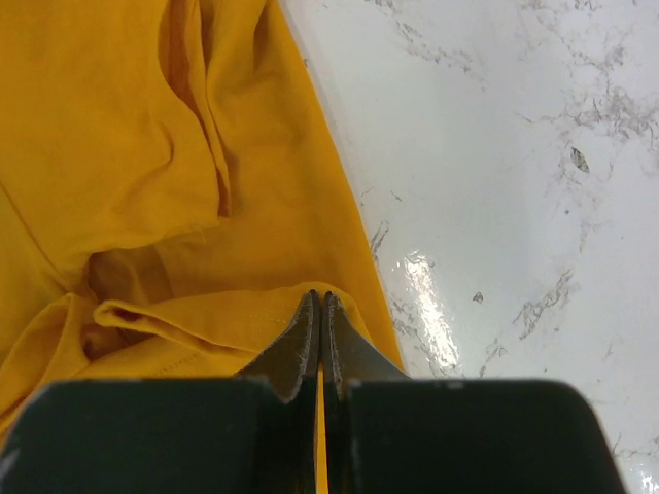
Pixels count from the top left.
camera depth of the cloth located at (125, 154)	18.2 cm.
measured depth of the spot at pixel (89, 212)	17.7 cm.
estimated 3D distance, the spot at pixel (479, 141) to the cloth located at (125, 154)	16.5 cm.
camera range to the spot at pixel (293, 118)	18.2 cm.
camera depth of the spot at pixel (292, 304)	17.5 cm.
